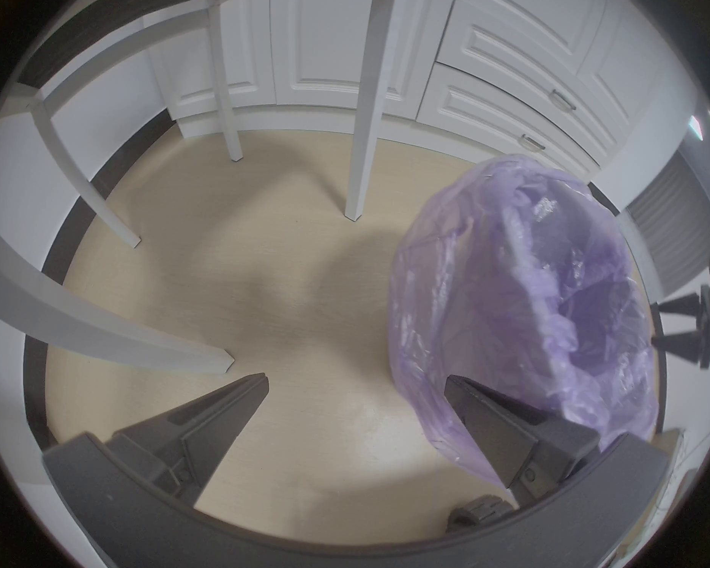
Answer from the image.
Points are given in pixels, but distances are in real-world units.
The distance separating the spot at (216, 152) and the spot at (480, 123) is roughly 0.780 meters.
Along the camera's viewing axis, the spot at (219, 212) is 0.345 meters out.
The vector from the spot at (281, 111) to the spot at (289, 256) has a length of 0.490 meters.
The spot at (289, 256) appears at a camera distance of 0.321 meters.
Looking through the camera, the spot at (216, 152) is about 0.432 meters away.
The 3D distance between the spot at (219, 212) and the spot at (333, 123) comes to 0.421 meters.
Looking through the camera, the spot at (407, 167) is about 0.474 meters away.
